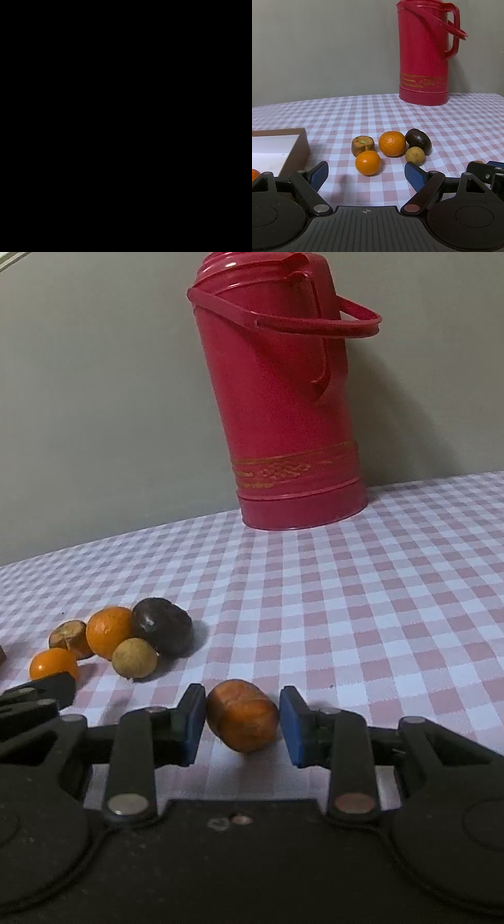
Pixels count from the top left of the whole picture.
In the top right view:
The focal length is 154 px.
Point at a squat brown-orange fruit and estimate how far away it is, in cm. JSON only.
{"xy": [363, 145], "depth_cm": 20.8}
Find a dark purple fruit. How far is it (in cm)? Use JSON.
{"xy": [418, 143], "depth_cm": 19.5}
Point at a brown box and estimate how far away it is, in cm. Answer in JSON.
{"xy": [296, 155], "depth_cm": 17.4}
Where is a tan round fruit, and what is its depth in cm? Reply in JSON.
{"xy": [415, 156], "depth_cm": 17.9}
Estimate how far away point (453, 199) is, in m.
0.061
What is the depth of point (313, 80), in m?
0.495
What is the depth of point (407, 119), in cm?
31.6
